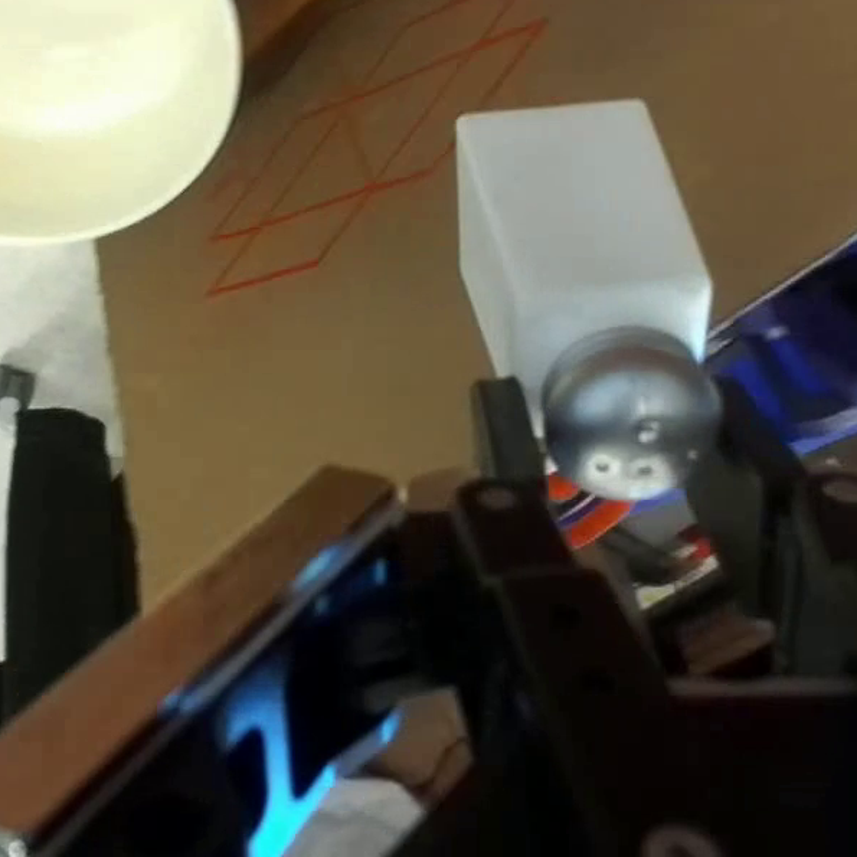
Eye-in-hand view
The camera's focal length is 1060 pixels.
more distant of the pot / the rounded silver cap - the pot
